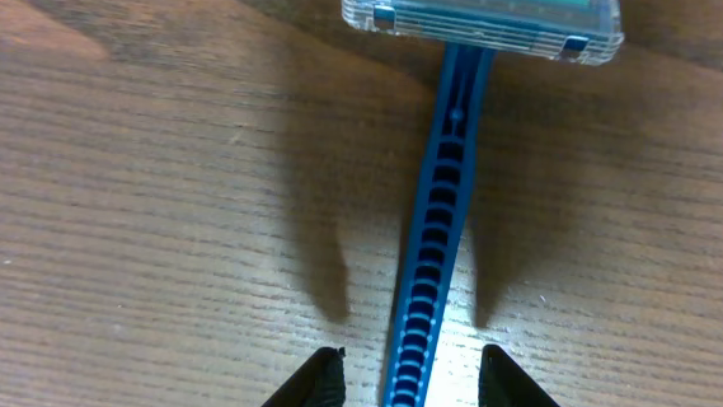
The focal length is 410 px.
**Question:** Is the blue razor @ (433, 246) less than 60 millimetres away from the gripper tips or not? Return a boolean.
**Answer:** True

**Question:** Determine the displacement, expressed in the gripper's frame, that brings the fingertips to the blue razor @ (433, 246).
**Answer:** 8 millimetres right, then 28 millimetres up, then 7 millimetres forward

